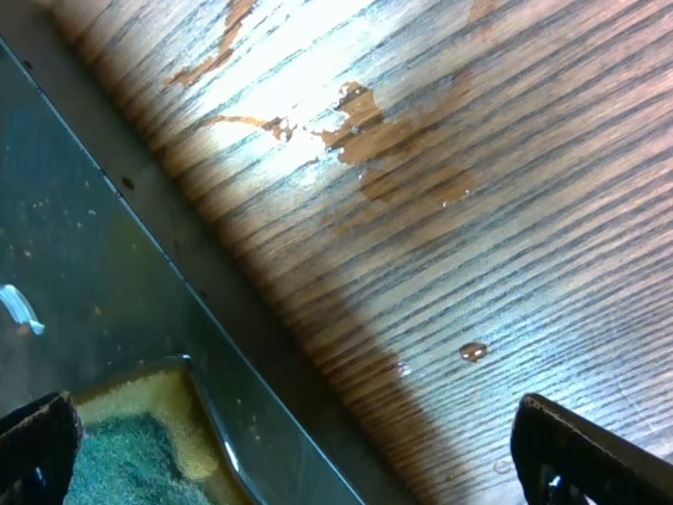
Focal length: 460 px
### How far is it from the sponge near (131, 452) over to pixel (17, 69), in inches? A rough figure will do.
about 5 inches

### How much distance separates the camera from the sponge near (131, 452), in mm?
about 149 millimetres

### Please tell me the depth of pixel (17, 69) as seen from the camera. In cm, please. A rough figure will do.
about 13 centimetres

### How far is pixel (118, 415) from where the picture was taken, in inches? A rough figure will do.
about 6 inches

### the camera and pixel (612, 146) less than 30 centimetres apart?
yes

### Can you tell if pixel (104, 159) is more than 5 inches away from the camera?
no

